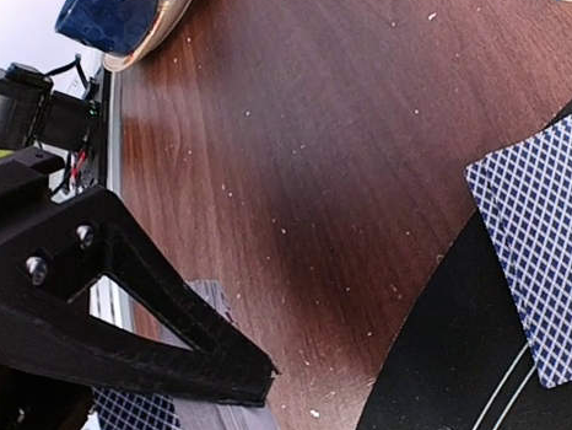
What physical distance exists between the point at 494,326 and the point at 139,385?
0.115 m

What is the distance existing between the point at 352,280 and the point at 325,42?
0.438 ft

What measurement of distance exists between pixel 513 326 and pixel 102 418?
139mm

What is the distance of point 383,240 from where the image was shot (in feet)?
0.563

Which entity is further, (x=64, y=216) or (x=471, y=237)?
(x=471, y=237)

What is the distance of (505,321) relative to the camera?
0.127 meters

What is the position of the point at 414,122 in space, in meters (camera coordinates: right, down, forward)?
(0.055, -0.041, 0.172)

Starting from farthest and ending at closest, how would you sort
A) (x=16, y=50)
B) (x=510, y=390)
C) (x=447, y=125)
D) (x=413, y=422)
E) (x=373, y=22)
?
1. (x=16, y=50)
2. (x=373, y=22)
3. (x=447, y=125)
4. (x=413, y=422)
5. (x=510, y=390)

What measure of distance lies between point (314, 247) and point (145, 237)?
3.74 inches

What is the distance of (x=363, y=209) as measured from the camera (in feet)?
0.595

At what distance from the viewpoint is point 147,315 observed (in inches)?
11.41

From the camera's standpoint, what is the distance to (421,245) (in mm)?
159

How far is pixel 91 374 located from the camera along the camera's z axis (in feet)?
0.265

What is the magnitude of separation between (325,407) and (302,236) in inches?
3.21

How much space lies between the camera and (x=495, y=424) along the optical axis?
0.119 m

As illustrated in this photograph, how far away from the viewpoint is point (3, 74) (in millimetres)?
344

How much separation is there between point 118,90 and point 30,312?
0.420 metres

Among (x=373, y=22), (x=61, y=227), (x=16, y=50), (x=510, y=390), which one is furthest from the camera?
(x=16, y=50)

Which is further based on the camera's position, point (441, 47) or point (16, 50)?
point (16, 50)

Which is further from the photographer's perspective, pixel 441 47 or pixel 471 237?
pixel 441 47

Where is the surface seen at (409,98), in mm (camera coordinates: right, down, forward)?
(54, -52, 176)

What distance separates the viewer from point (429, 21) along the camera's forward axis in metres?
0.177

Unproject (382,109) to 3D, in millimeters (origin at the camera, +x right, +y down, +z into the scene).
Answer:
(44, -49, 185)
